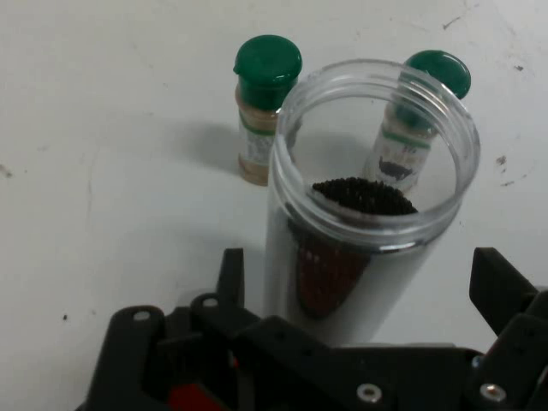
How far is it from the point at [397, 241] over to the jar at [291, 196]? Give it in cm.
About 3.4 centimeters, straight-line.

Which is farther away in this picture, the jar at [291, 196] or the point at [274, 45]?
It would be the point at [274, 45].

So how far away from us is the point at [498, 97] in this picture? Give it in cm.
That's 40.3 centimeters.

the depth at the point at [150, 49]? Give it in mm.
The depth is 417 millimeters.

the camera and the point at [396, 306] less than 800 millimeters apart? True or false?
true

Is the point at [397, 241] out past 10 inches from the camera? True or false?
false

